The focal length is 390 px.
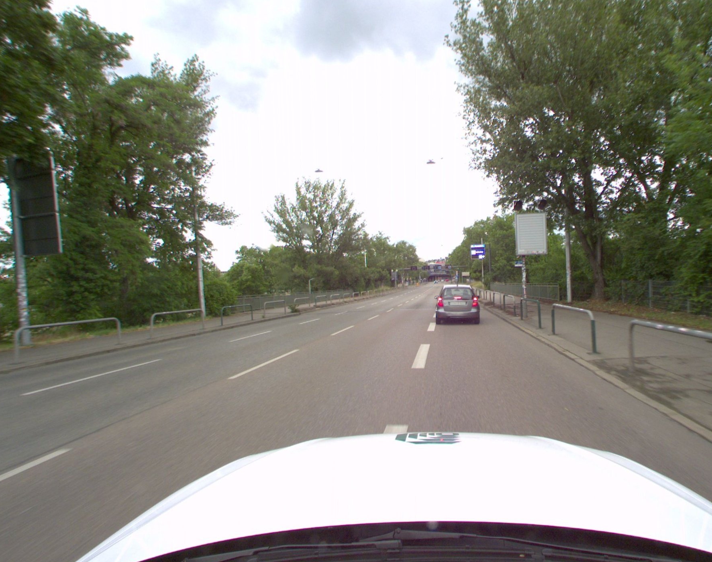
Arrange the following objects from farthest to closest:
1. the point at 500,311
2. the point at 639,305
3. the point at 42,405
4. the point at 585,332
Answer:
the point at 500,311
the point at 639,305
the point at 585,332
the point at 42,405

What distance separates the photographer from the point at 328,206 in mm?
57791

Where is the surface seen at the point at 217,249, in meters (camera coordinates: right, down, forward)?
(-7.82, -1.82, 24.62)

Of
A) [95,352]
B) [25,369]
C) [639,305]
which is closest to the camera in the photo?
[25,369]

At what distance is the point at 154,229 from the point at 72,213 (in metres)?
6.67

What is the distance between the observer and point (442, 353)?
8.43 meters

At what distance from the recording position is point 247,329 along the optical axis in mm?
17283

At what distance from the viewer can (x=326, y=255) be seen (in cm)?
5466

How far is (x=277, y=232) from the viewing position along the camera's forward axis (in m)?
57.8

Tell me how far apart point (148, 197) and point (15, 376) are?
1600cm

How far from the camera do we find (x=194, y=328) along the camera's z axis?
1858cm

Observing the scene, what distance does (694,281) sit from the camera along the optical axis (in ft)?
36.9

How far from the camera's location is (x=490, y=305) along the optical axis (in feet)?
78.1

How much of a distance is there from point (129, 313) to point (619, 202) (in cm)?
2581

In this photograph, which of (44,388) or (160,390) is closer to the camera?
(160,390)

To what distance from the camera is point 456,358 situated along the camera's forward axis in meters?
7.80

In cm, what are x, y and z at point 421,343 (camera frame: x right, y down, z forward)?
(176, 162, 1002)

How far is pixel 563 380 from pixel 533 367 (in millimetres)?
1000

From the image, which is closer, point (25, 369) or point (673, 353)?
point (673, 353)

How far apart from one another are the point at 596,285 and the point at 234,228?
26.0 m

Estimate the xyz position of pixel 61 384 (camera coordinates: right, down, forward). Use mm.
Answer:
(-5174, 1844, 8025)

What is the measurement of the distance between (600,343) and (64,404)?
9.78 meters
